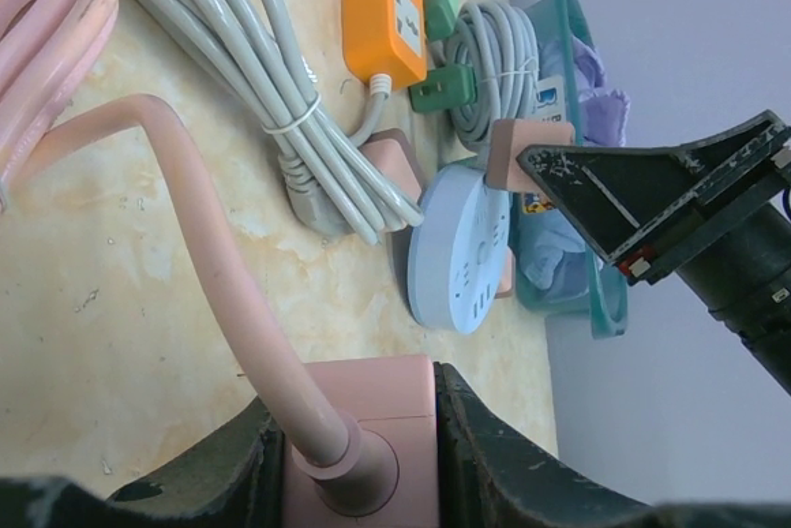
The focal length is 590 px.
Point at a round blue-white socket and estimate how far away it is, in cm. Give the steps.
Location: (460, 239)
Endpoints: (443, 328), (474, 169)
Apparent span = √((474 - 443)² + (328 - 169)²) = 162 px
Actual span ≈ 9.9 cm
Depth = focal length · actual span / apparent span = 590 · 9.9 / 162 = 36.1 cm
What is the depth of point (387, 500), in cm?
9.4
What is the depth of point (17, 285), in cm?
16.4
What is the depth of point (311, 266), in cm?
28.9
